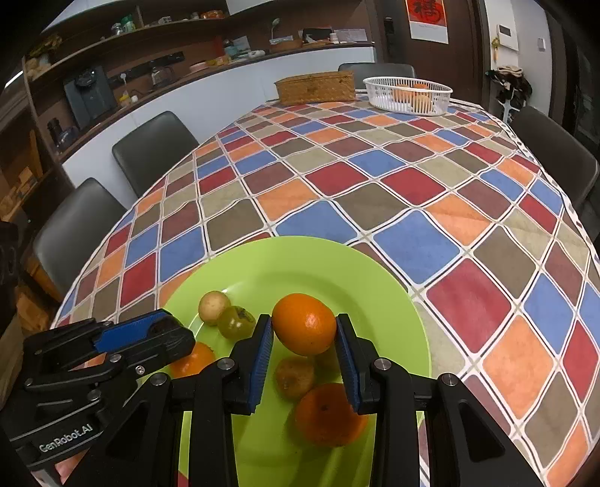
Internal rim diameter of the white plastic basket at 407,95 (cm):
24.9
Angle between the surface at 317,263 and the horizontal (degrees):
15
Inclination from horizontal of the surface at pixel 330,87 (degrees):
85
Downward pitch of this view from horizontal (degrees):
45
